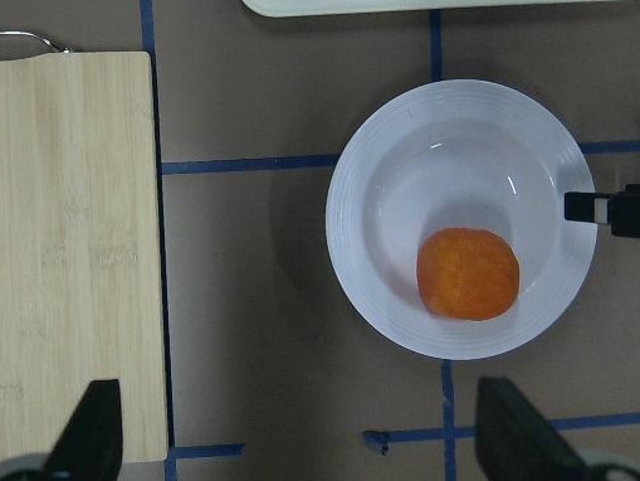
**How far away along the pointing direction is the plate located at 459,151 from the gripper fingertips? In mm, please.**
334 mm

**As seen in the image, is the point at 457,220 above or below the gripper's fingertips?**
above

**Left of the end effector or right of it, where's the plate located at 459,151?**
right

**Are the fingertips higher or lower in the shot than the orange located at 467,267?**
lower

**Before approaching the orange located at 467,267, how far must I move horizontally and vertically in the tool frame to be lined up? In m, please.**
right by 0.146 m, down by 0.034 m

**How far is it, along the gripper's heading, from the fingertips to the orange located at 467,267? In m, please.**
0.268 m

